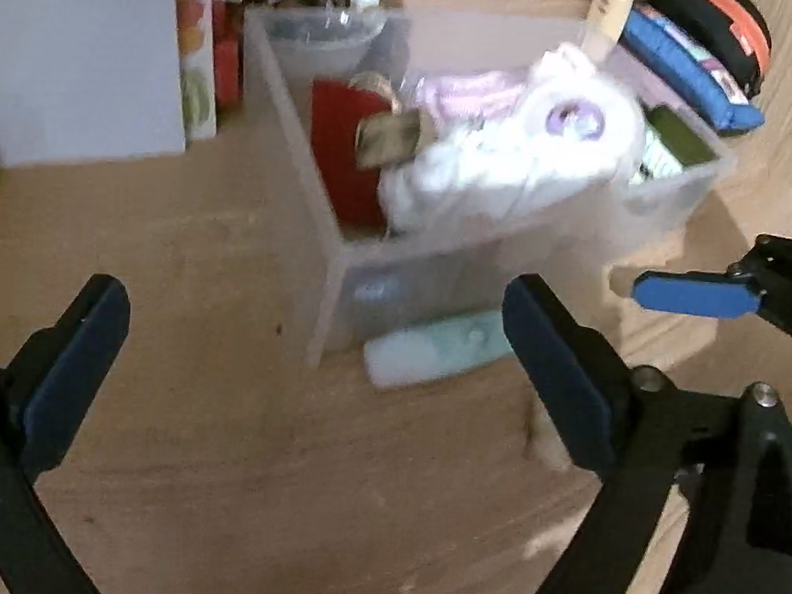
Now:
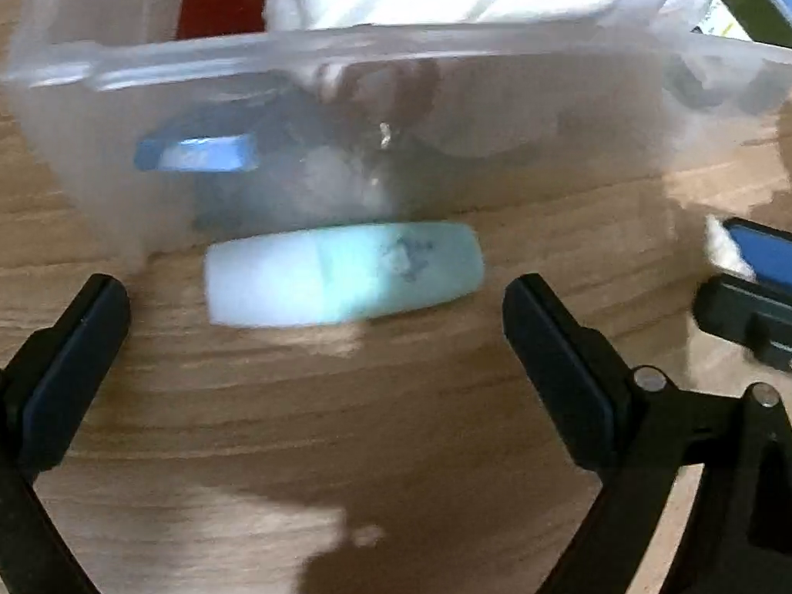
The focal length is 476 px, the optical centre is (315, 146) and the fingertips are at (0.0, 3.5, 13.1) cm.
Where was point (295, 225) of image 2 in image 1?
[406, 324]
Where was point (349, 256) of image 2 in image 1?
[446, 337]
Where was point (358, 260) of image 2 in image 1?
[455, 339]
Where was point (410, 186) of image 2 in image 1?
[471, 292]
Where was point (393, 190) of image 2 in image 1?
[462, 295]
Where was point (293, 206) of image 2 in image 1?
[410, 312]
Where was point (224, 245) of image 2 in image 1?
[375, 341]
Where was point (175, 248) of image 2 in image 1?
[338, 348]
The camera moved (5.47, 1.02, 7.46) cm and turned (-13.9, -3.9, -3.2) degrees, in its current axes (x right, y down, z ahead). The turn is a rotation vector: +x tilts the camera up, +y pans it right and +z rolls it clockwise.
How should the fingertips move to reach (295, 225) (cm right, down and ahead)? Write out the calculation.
Same point in image 1: (406, 324)
Lens distortion: small
With the camera's turn undone = (406, 324) rotated by (13.9, 3.9, 3.2) degrees = (427, 208)
Parallax in x = 427 - 295 = 132 px
Pixels from centre = 427 - 315 = 112 px
Depth = (focal length * move right - pixels from centre * move ahead) / parallax = (476 * 5.47 - 112 * 7.46) / 132 = (2603.72 - 835.52) / 132 = 1768.2 / 132 = 13.4 cm
Right of the camera = (x - centre x) * depth / focal length = (295 - 315) * 13.4 / 476 = -0.6 cm
Down from the camera = (y - centre y) * depth / focal length = (225 - 146) * 13.4 / 476 = 2.2 cm
Offset = (right, down, depth) - fingertips = (-0.6, 2.2, 13.4) - (0.0, 3.5, 13.1) = (-0.6, -1.3, 0.3) cm
Would closing now pinch that exact spot? maybe
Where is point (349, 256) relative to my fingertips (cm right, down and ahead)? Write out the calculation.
Same point in image 1: (446, 337)
Lens distortion: too large to triangulate
Estimated depth ≈ 11.3 cm
Right of the camera = (x - centre x) * depth / focal length = (349 - 315) * 11.3 / 476 = 0.8 cm
Down from the camera = (y - centre y) * depth / focal length = (256 - 146) * 11.3 / 476 = 2.6 cm
Offset = (right, down, depth) - fingertips = (0.8, 2.6, 11.3) - (0.0, 3.5, 13.1) = (0.8, -0.9, -1.8) cm
Would closing now pinch that exact spot? maybe
